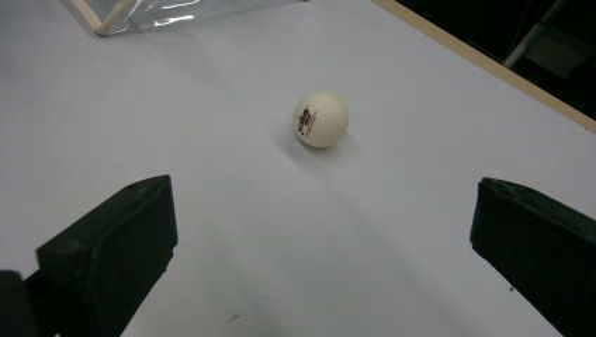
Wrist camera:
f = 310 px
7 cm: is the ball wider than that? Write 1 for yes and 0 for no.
0
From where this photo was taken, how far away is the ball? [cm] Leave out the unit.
20.2
